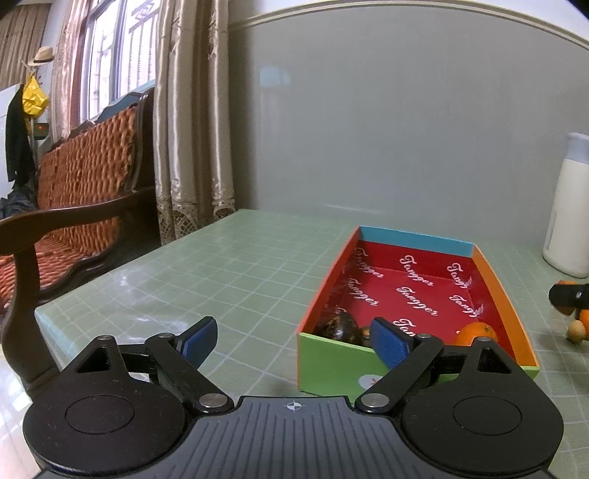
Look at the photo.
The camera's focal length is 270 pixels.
Operator: Find the distance between the point at (374, 366) and the camera. [meters]
Robot: 0.149 m
Operator: From this vantage point, how far off is the point at (126, 193), in meters?
Robot: 0.661 m
Operator: please estimate depth for the point at (291, 136)
[meters]
Robot: 0.622 m
Operator: Report the depth value at the point at (162, 330). [meters]
Robot: 0.243 m
Operator: What's the straight distance from the point at (233, 111) over to the point at (162, 330), in meters?
Robot: 0.629 m
